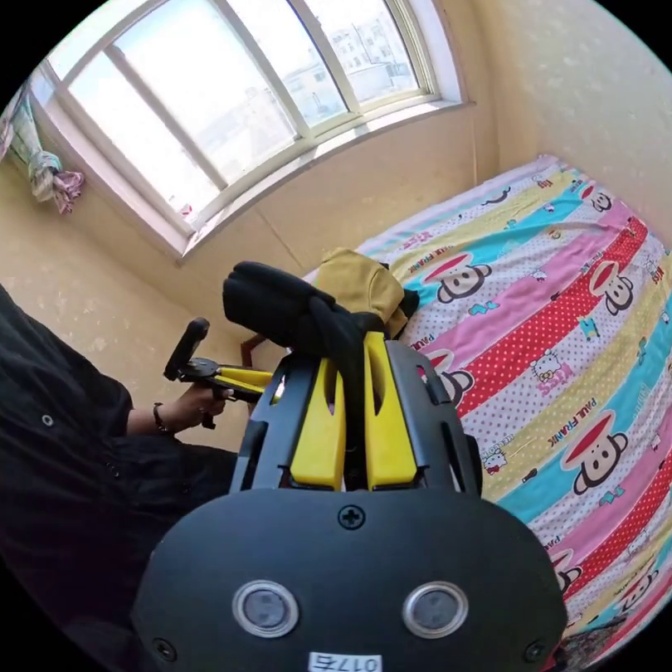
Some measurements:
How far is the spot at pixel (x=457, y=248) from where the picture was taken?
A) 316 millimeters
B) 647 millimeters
B) 647 millimeters
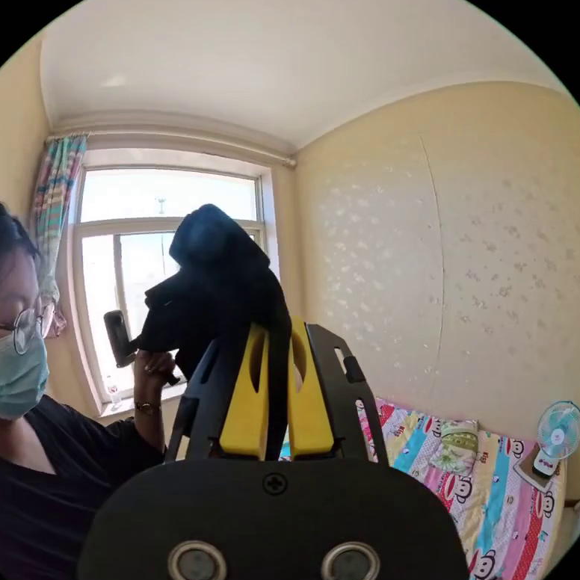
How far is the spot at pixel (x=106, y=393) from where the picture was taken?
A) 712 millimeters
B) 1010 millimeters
B) 1010 millimeters
